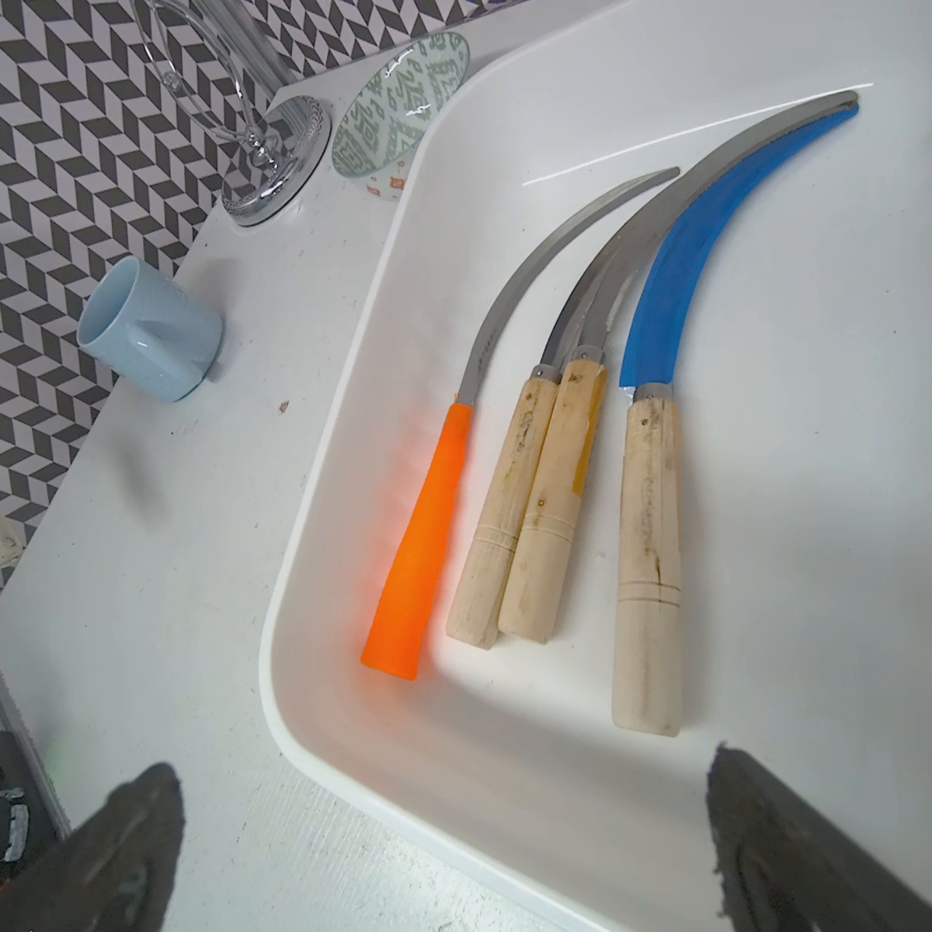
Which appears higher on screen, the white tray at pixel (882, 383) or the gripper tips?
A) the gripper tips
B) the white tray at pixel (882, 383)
B
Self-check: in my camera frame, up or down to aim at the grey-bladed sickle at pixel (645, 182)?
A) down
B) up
B
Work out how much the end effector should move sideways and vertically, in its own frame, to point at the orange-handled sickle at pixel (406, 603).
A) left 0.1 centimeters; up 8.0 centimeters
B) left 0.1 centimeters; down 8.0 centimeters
B
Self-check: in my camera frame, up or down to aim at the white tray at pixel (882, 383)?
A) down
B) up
B
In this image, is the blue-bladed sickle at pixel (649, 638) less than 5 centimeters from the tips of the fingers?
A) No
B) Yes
A
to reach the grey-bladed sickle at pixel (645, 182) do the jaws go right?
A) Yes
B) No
A
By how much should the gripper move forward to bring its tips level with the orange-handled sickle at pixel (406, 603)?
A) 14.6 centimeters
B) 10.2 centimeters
A
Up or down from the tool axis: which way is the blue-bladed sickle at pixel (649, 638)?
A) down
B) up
A
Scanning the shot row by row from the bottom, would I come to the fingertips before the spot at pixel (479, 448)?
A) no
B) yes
B
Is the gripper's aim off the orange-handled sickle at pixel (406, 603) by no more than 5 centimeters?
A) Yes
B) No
B
